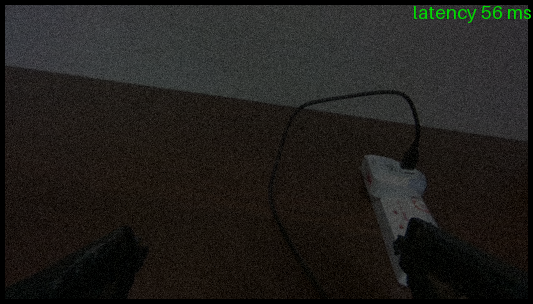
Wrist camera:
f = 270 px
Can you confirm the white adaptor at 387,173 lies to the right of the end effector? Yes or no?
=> Yes.
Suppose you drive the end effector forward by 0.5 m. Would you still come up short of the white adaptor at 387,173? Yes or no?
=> No.
